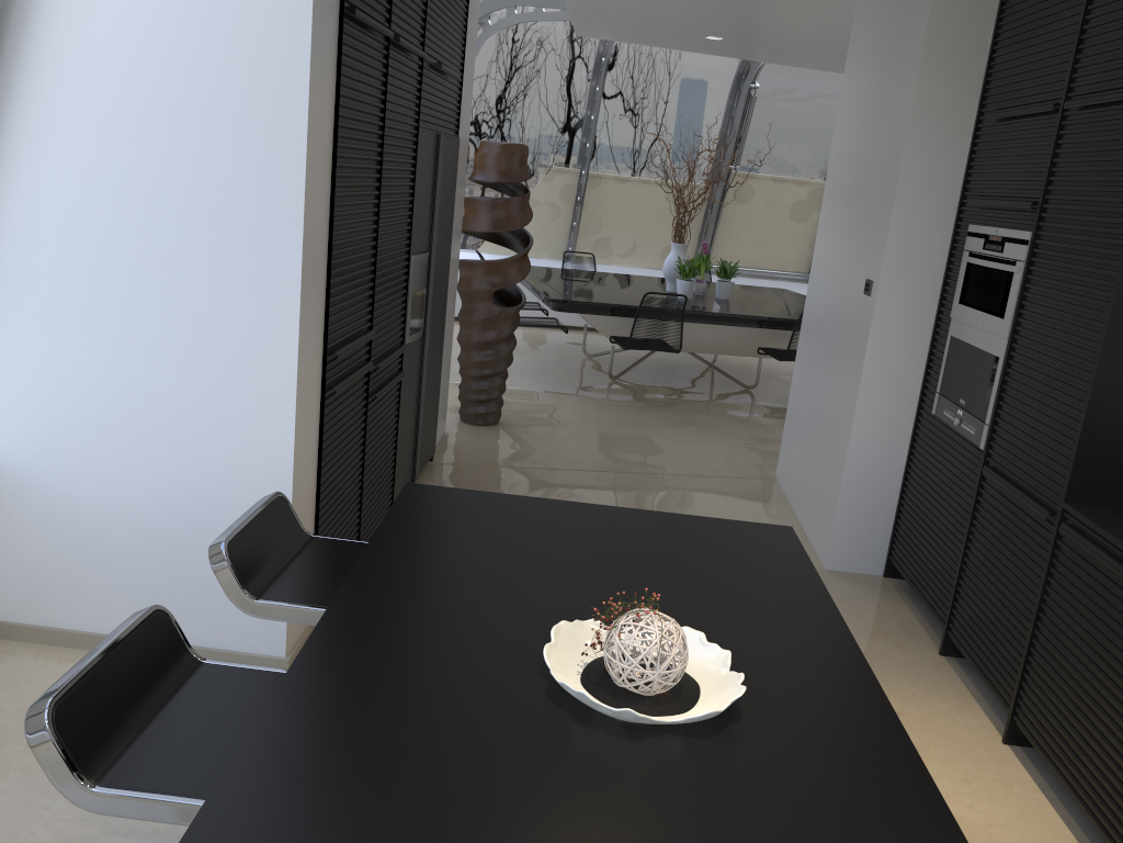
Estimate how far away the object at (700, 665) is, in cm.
163.7
